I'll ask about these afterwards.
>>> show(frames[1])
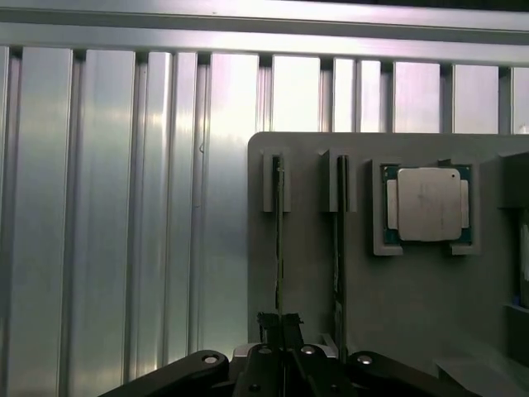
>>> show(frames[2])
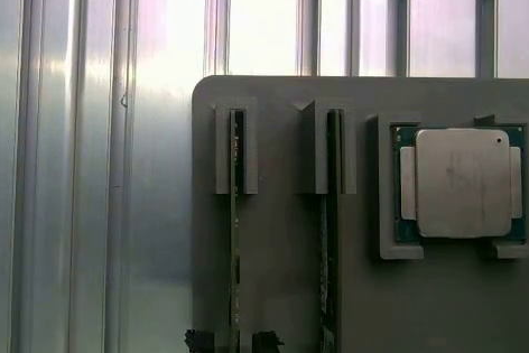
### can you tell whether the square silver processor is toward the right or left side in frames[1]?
Right.

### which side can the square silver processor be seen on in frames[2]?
Right.

